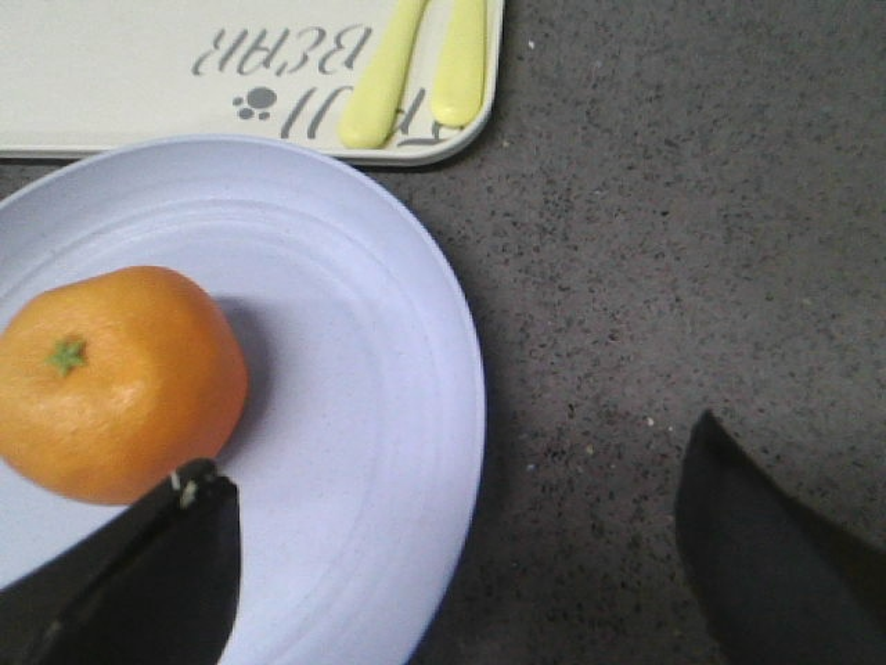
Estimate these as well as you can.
(1) Which way should I slide the crop box to centre the orange at [125, 380], left or right?
(a) left
(b) right
Solution: a
(2) Suppose I mirror this picture across its horizontal axis. Would the orange at [125, 380] then appear on the right or left?
(a) right
(b) left
Solution: b
